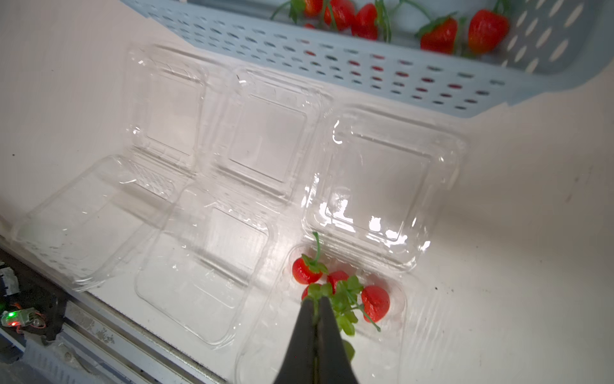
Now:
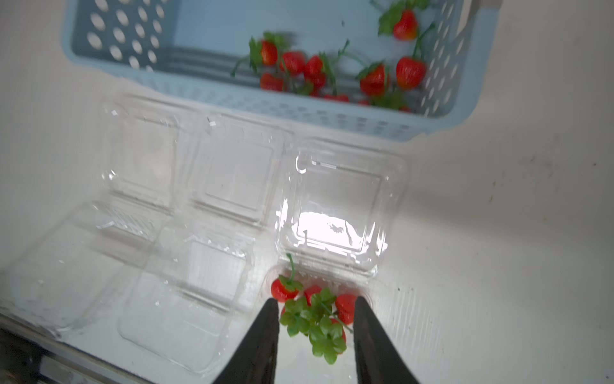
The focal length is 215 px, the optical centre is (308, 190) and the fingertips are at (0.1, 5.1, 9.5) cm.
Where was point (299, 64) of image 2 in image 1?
[348, 13]
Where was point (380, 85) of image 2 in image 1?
[448, 43]
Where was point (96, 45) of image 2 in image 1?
out of view
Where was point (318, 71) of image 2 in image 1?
[371, 24]
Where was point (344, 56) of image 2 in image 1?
[407, 3]
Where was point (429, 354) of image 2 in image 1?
[463, 364]
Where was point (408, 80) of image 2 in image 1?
[483, 41]
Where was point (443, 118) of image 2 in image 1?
[555, 76]
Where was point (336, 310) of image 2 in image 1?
[362, 302]
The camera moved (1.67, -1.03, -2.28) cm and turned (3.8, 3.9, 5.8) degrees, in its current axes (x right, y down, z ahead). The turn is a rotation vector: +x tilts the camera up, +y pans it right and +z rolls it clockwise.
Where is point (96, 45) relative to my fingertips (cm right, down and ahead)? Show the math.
In image 1: out of view, so can't triangulate
Depth by eye ≈ 18.2 cm
Right of the camera ≈ -18.0 cm
Down from the camera ≈ -11.4 cm
Offset = (right, down, depth) - fingertips = (-18.0, -11.4, 18.2) - (0.1, 5.1, 9.5) = (-18.1, -16.5, 8.7) cm
Would closing now pinch that exact spot? no
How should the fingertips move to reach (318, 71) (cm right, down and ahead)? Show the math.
In image 1: (371, 24)
Lens distortion: small
With the camera's turn undone = (371, 24) rotated by (-3.8, -3.9, -5.8) degrees = (338, 43)
Parallax in y = 43 - 71 = -28 px
Pixels from centre = 43 - 190 = -147 px
Depth = (focal length · move down - pixels from centre · move ahead) / parallax = (215 · (-1.03) - (-147) · (-2.28)) / (-28) = (-221.45 - 335.16) / (-28) = -556.61 / (-28) = 19.9 cm
Right of the camera ≈ 0.9 cm
Down from the camera ≈ -10.2 cm
Offset = (right, down, depth) - fingertips = (0.9, -10.2, 19.9) - (0.1, 5.1, 9.5) = (0.8, -15.3, 10.4) cm
Would closing now pinch that exact spot? no
